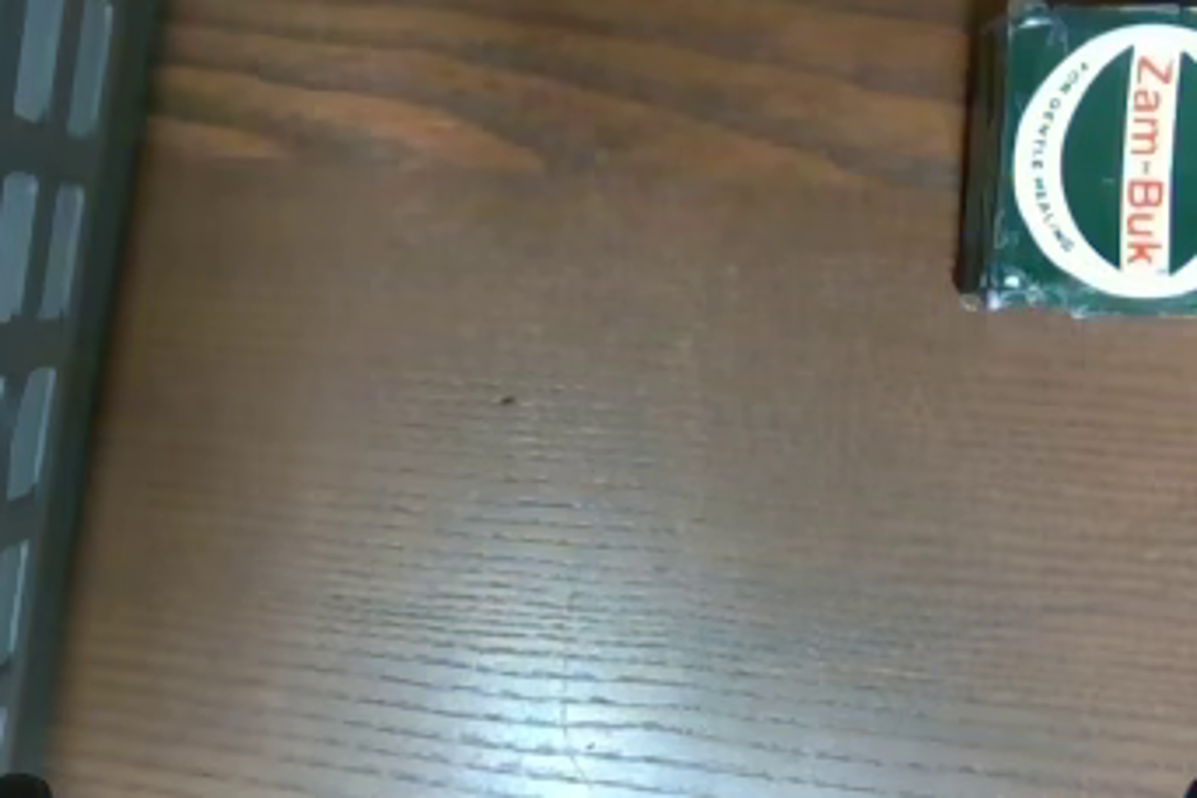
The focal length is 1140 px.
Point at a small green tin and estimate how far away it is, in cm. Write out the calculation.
Position in the image: (1135, 120)
Opposite edges: (1129, 312), (1142, 8)
Apparent span = √((1142 - 1129)² + (312 - 8)²) = 304 px
Real span ≈ 6.2 cm
Depth = focal length × real span / apparent span = 1140 × 6.2 / 304 = 23.2 cm
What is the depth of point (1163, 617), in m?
0.267
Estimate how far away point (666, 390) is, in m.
0.268
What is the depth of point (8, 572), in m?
0.235
